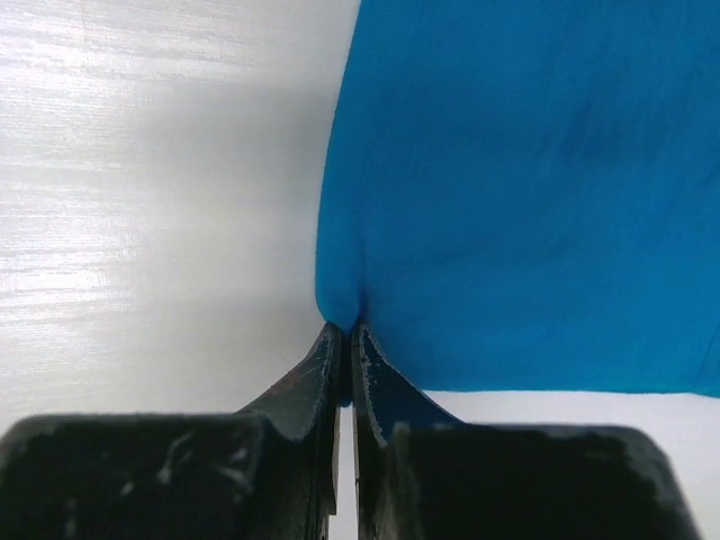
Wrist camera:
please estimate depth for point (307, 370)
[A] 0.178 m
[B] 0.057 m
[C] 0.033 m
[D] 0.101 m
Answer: D
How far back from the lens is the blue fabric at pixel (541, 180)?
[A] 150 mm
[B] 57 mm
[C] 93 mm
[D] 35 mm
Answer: A
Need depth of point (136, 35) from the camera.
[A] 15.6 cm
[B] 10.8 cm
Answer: B
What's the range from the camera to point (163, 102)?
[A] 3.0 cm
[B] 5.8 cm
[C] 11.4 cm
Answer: C
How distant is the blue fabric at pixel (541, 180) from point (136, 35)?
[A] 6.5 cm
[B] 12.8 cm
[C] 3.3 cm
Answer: B
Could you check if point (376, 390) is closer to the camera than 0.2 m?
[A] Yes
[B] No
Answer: A
